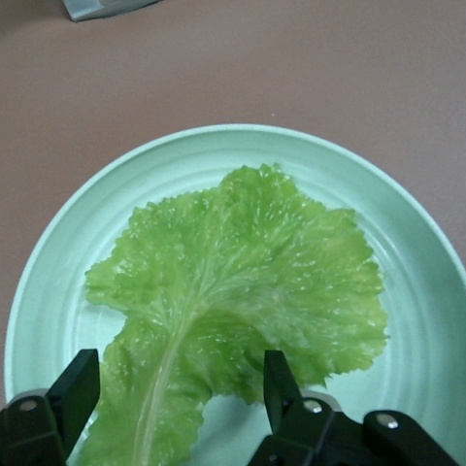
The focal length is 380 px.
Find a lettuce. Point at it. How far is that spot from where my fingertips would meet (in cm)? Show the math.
Where the fingertips would meet: pixel (180, 379), depth ≈ 16.4 cm
Lettuce: pixel (227, 272), depth ≈ 16.6 cm
Ahead = object depth − fingertip depth = 16.6 − 16.4 = 0.2 cm
Right of the fingertips ≈ 2.1 cm
Down from the fingertips ≈ -4.7 cm
Total distance = √(ahead² + right² + down²) = √(0.2² + 2.1² + (-4.7)²) = 5.2 cm
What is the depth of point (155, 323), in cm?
16.2
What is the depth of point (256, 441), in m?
0.162
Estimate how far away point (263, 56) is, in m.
0.239
